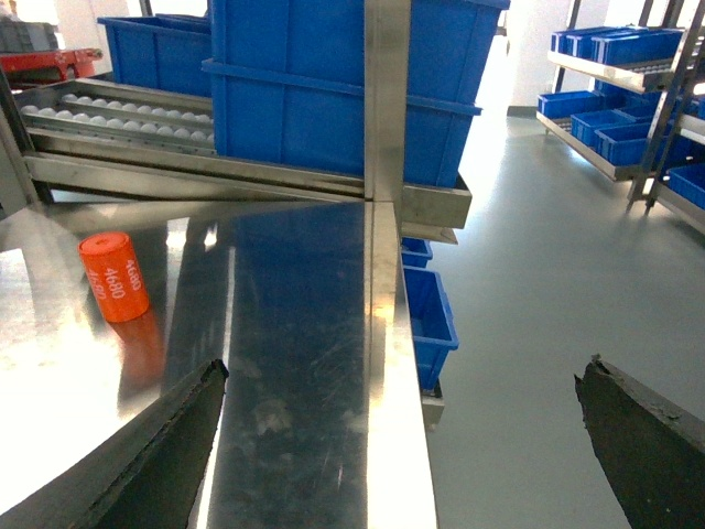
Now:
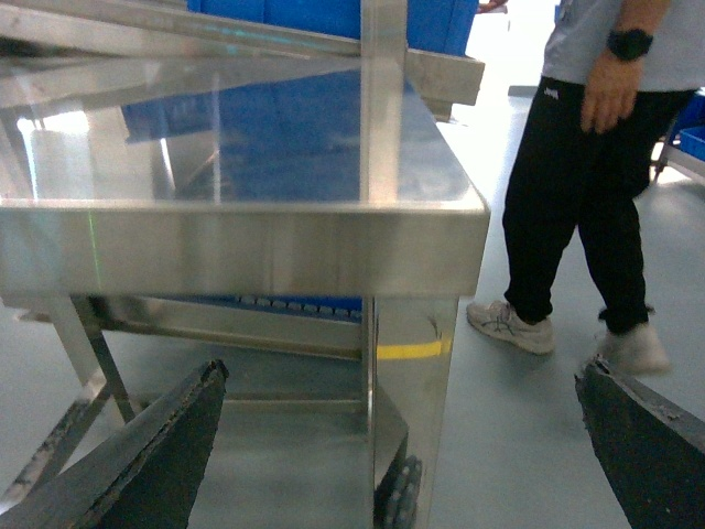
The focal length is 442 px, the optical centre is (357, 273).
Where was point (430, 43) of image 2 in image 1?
[424, 176]
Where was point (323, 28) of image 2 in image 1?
[331, 164]
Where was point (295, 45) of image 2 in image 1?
[308, 183]
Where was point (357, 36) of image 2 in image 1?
[361, 173]
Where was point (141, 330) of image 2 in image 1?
hidden
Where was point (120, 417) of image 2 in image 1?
hidden
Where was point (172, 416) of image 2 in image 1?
on the gripper
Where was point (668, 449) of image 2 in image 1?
on the gripper
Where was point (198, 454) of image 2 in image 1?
on the gripper
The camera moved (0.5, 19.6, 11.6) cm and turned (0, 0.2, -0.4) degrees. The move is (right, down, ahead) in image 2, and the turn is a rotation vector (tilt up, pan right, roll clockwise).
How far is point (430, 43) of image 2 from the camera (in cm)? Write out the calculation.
Same point in image 1: (424, 176)
Lens distortion: small
Corrected for the turn = (424, 176) rotated by (0, -0.2, 0.4) degrees = (423, 177)
Shift in y = 177 - 43 = 134 px
Pixels from centre = 177 - 273 = -96 px
Depth = (focal length * move down - pixels from centre * move ahead) / shift = (442 * 19.6 - (-96) * 11.6) / 134 = (8663.2 - (-1113.6)) / 134 = 9776.8 / 134 = 73.0 cm
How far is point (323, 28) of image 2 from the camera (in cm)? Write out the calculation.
Same point in image 1: (331, 164)
Lens distortion: small
Corrected for the turn = (331, 164) rotated by (0, -0.2, 0.4) degrees = (330, 164)
Shift in y = 164 - 28 = 136 px
Pixels from centre = 164 - 273 = -109 px
Depth = (focal length * move down - pixels from centre * move ahead) / shift = (442 * 19.6 - (-109) * 11.6) / 136 = (8663.2 - (-1264.4)) / 136 = 9927.6 / 136 = 73.0 cm
